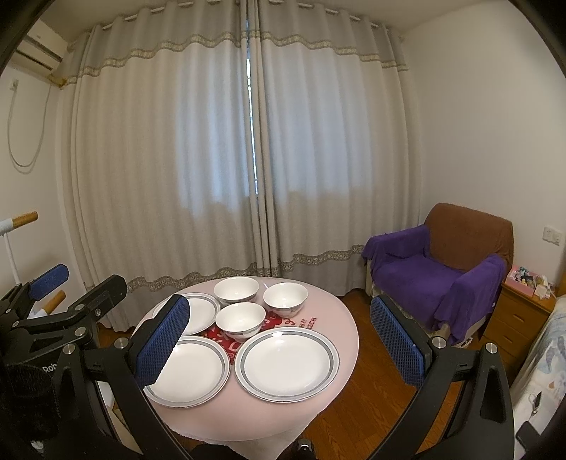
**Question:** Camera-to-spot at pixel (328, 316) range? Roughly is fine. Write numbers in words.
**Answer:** twenty-one inches

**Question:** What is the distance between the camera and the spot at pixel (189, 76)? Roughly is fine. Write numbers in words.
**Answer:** forty inches

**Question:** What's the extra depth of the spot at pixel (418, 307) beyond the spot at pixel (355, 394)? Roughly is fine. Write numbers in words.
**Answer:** six inches

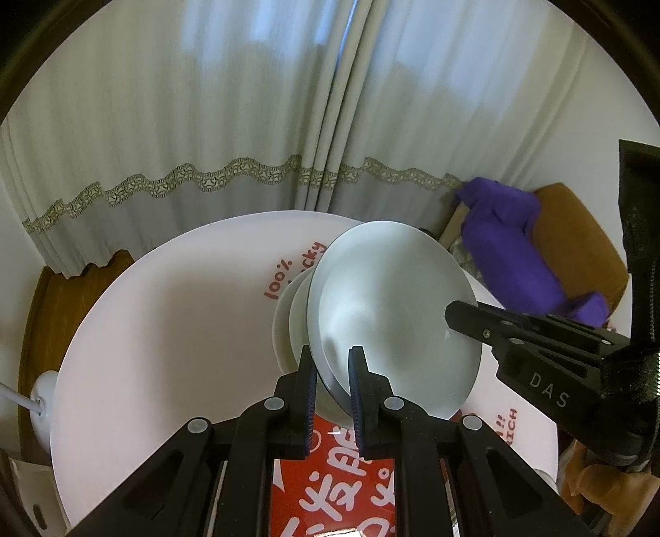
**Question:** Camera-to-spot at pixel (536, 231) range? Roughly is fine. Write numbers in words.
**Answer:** forty-four inches

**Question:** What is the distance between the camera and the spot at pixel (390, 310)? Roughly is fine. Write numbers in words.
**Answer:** six inches

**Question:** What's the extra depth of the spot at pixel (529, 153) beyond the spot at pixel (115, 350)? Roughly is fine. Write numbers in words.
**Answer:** thirty inches

